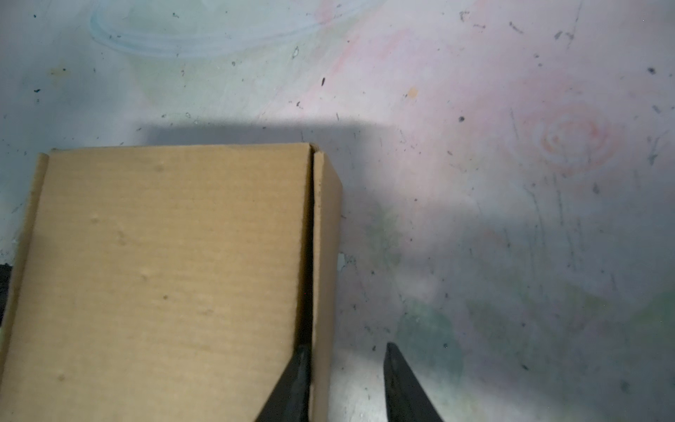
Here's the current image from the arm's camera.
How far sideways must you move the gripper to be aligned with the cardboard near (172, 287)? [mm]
73 mm left
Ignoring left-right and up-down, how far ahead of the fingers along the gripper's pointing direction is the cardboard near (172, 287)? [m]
0.018 m
